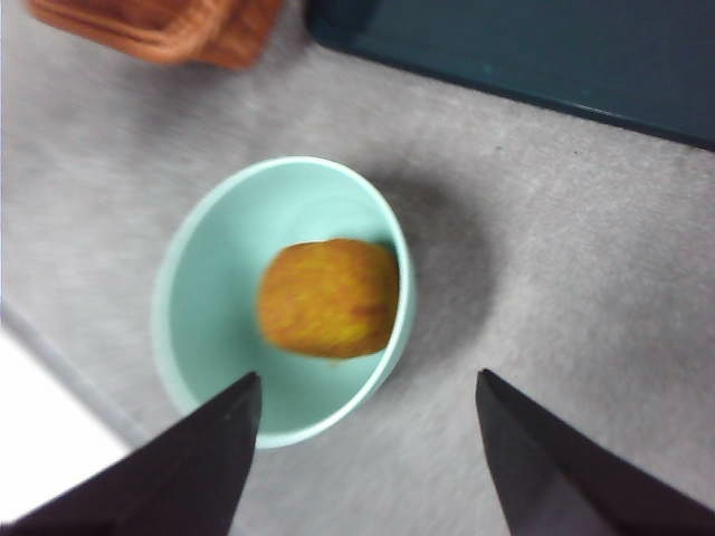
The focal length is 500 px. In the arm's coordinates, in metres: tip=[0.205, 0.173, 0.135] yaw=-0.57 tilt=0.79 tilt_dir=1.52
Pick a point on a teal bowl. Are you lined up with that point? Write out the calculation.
Teal bowl: at (279, 203)
Where the gripper would land, going straight down: (481, 402)
Error right in the picture ≈ -0.086 m
Error up in the picture ≈ 0.096 m
Picture right, in the arm's axes = (cos(yaw), sin(yaw)) = (cos(-0.57), sin(-0.57)) = (0.842, -0.540)
Picture up, in the arm's axes = (-sin(yaw), cos(yaw)) = (0.540, 0.842)
Move = error right * picture right + error up * picture up = -0.086 * (0.842, -0.540) + 0.096 * (0.540, 0.842) = (-0.021, 0.127) m
Goal = tip + move = (0.205, 0.173) + (-0.021, 0.127) = (0.184, 0.300) m
Length of the move = sqrt((-0.021)^2 + 0.127^2) = 0.129 m
Lined up (within 0.02 m)? 0.129 >= 0.02, so no
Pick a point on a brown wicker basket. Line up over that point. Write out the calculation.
Brown wicker basket: at (221, 32)
Where the gripper would land, going straight down: (481, 402)
Error right in the picture ≈ -0.121 m
Error up in the picture ≈ 0.198 m
Picture right, in the arm's axes = (cos(yaw), sin(yaw)) = (cos(-0.57), sin(-0.57)) = (0.842, -0.540)
Picture up, in the arm's axes = (-sin(yaw), cos(yaw)) = (0.540, 0.842)
Move = error right * picture right + error up * picture up = -0.121 * (0.842, -0.540) + 0.198 * (0.540, 0.842) = (0.005, 0.232) m
Goal = tip + move = (0.205, 0.173) + (0.005, 0.232) = (0.210, 0.405) m
Length of the move = sqrt(0.005^2 + 0.232^2) = 0.232 m
Already lined up (within 0.02 m)? 0.232 >= 0.02, so no
